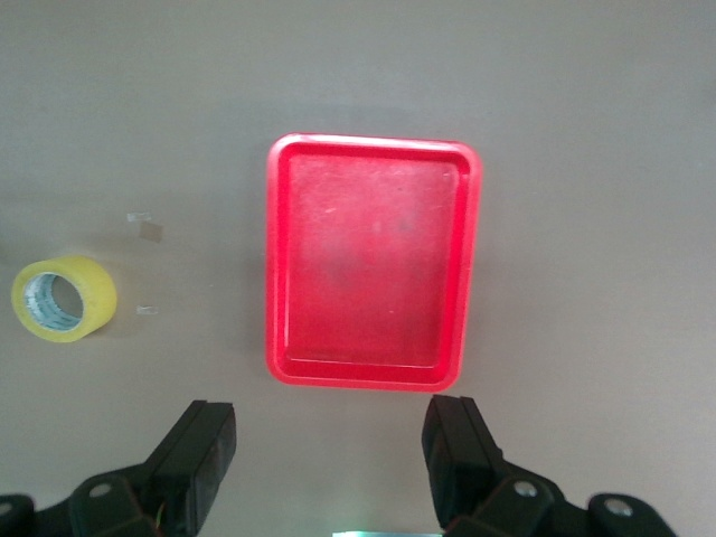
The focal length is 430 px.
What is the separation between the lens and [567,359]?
613mm

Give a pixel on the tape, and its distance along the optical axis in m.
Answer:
[63,297], 0.606 m

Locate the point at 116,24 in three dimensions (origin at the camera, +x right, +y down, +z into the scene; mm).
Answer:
(-301, -304, 529)

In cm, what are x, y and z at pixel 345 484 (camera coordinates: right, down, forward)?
(-2.4, 33.0, 66.3)

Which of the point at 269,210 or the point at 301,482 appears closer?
the point at 269,210

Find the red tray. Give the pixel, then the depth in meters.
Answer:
(374, 260), 0.586 meters

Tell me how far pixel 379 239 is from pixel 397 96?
0.183 m

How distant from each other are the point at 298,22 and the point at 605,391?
65.1cm

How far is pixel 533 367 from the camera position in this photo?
2.023ft

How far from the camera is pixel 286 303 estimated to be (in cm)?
59.9

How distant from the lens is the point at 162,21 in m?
0.528

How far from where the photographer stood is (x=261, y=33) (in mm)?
529

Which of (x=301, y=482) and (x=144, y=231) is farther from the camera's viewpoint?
(x=301, y=482)

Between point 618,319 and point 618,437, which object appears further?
point 618,437

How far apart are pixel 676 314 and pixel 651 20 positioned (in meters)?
0.382

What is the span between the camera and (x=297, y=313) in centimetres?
60.4

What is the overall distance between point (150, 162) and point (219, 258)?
0.153m

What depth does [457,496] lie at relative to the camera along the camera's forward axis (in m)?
0.178

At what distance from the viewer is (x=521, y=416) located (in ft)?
2.079
